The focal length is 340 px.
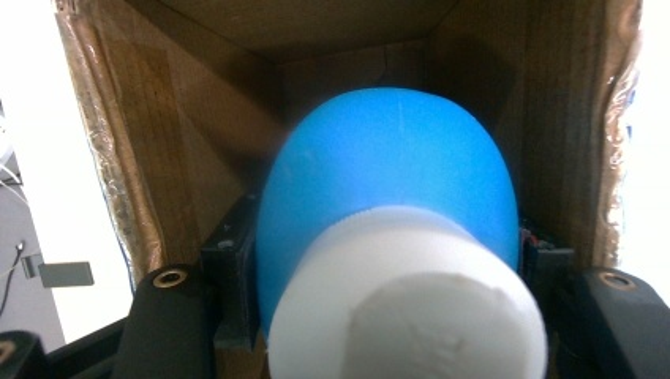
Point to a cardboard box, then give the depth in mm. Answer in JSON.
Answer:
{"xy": [149, 142], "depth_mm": 80}

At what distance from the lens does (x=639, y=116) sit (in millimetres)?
215

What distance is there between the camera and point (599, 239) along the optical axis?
0.06 meters

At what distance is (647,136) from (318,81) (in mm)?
212

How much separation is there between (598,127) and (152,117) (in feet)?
0.31

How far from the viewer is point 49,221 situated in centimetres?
28.2

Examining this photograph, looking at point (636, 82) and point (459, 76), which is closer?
point (636, 82)

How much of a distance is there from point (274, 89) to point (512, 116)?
0.14m

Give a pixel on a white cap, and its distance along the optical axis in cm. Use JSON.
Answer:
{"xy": [406, 303], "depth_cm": 4.6}

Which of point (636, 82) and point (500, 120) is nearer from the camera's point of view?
point (636, 82)

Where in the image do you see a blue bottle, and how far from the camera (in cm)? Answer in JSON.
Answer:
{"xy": [387, 182], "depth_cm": 6.5}

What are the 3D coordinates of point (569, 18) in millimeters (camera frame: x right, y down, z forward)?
(48, -35, 69)

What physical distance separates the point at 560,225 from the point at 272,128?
147mm

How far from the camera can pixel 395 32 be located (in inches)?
7.19

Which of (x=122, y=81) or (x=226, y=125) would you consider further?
(x=226, y=125)

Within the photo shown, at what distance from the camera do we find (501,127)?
4.27 inches

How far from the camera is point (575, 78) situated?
0.07 meters

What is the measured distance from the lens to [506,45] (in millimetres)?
100

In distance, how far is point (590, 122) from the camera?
6.6 centimetres

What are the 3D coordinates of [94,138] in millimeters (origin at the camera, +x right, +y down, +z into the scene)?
(-48, -10, 68)
